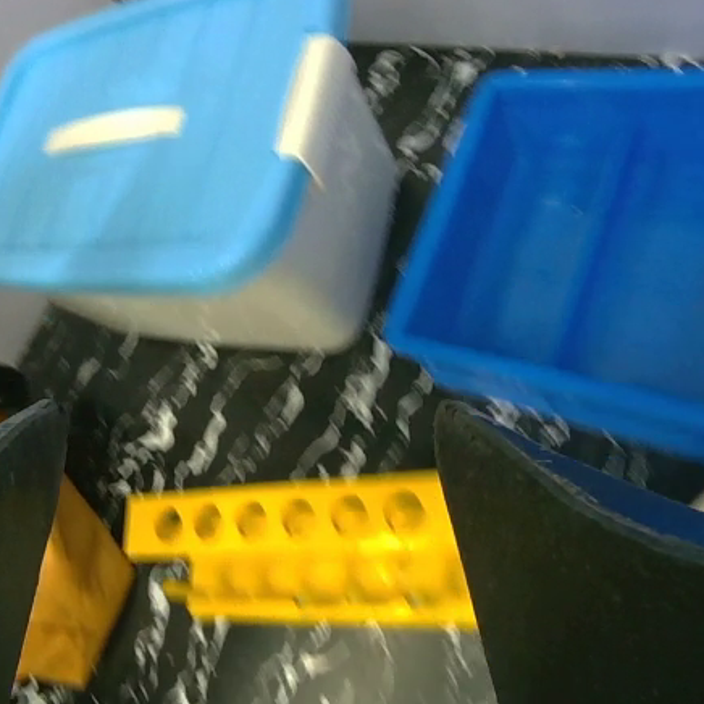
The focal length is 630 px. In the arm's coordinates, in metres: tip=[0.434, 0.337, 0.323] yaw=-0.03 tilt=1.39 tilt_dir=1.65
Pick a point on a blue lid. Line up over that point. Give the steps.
Blue lid: pixel (191, 210)
Spot straight below the gripper: (511, 570)
Error right in the picture: about -0.109 m
Error up in the picture: about 0.187 m
Picture right, in the arm's axes = (cos(yaw), sin(yaw)) = (cos(-0.03), sin(-0.03)) = (1.000, -0.030)
Picture up, in the arm's axes = (-sin(yaw), cos(yaw)) = (0.030, 1.000)
Move = error right * picture right + error up * picture up = -0.109 * (1.000, -0.030) + 0.187 * (0.030, 1.000) = (-0.103, 0.190) m
Goal = tip + move = (0.434, 0.337) + (-0.103, 0.190) = (0.331, 0.527) m
Distance to move = sqrt((-0.103)^2 + 0.190^2) = 0.216 m
Lined up before moving (within 0.02 m)? 0.216 >= 0.02, so no
